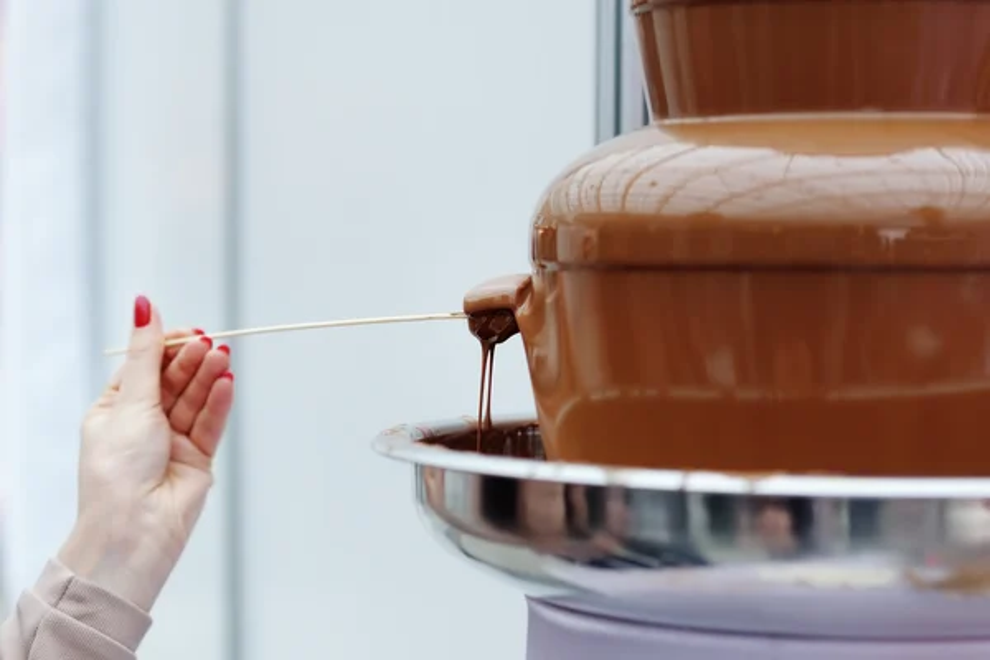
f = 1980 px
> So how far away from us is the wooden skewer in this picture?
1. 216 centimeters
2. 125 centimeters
2
